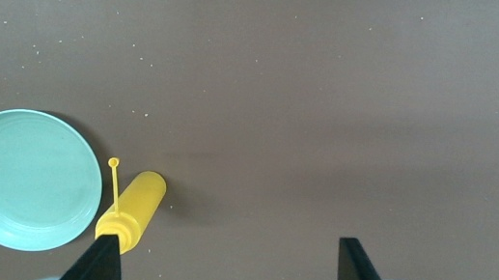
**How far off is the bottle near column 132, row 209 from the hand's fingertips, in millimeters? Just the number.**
271

